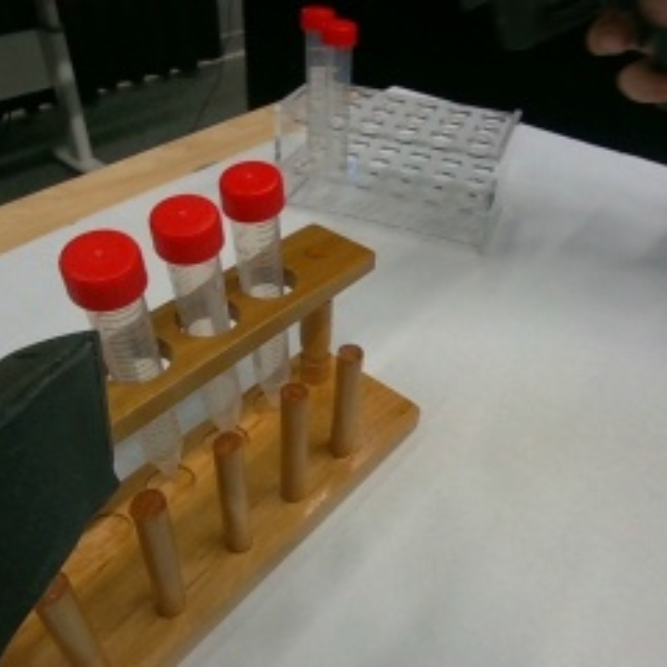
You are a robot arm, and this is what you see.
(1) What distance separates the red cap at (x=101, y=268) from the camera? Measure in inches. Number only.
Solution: 6.0
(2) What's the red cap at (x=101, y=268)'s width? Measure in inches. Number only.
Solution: 0.8
